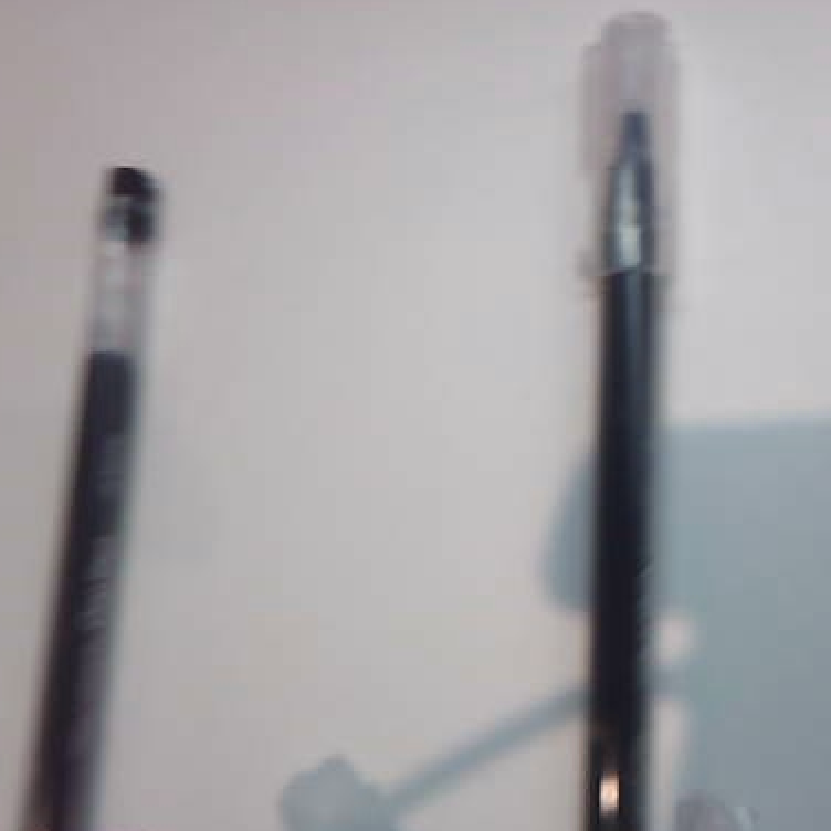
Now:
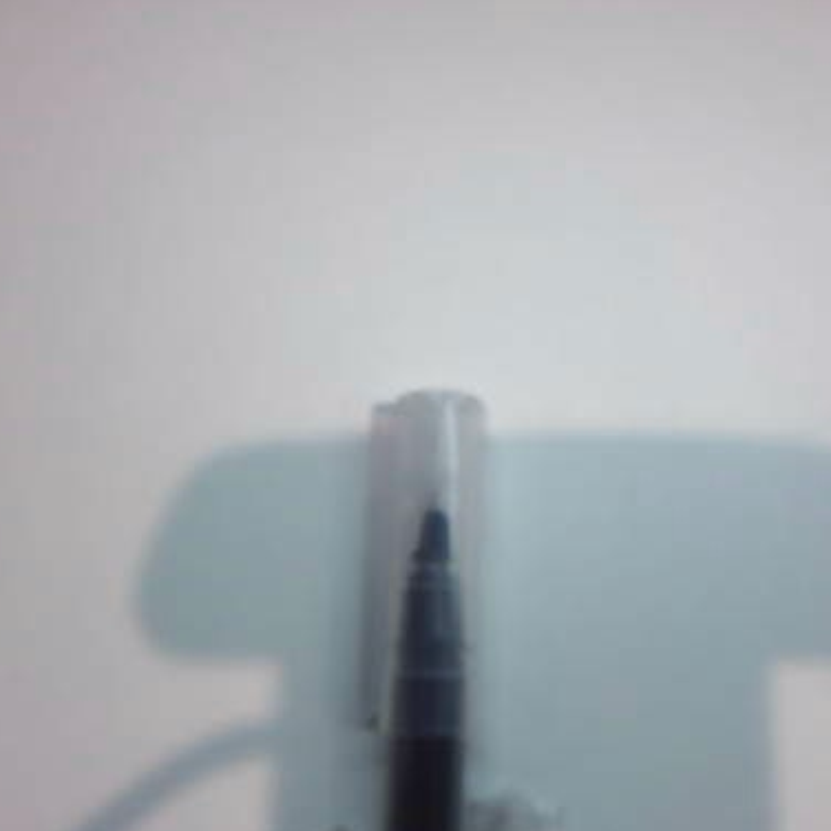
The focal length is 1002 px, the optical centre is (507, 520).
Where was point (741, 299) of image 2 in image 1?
out of view
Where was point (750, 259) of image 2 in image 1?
out of view
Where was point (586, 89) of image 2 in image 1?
out of view
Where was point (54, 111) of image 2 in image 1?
out of view
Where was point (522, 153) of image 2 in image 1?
out of view
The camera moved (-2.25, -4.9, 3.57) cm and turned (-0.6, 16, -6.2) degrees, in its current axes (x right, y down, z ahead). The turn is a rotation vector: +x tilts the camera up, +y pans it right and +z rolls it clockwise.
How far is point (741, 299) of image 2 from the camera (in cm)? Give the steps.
In image 1: out of view, so can't triangulate
Estimated depth ≈ 10.8 cm
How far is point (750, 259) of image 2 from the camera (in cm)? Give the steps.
In image 1: out of view, so can't triangulate
Estimated depth ≈ 10.9 cm
